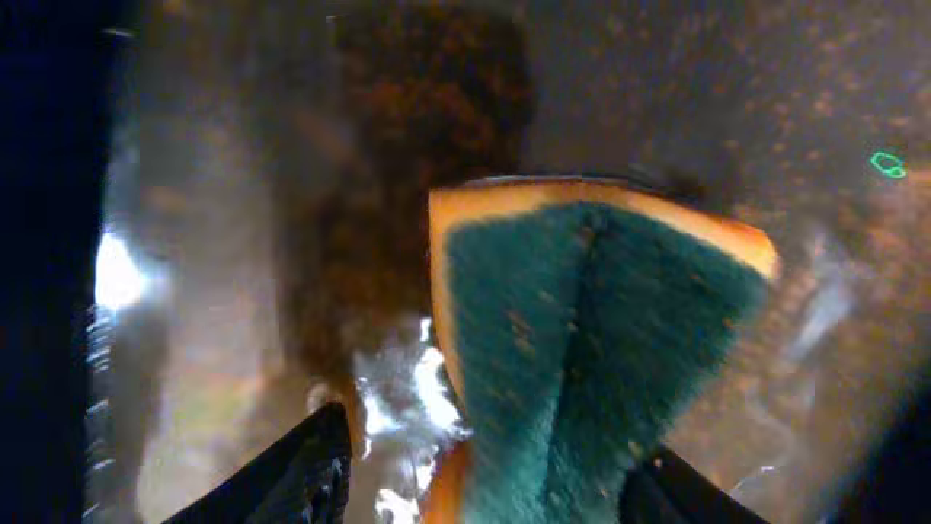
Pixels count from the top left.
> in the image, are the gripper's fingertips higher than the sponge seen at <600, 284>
no
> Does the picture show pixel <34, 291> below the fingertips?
no
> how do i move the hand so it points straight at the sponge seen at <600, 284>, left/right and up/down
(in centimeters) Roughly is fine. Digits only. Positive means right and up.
[+2, +4]
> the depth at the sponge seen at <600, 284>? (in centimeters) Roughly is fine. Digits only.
8
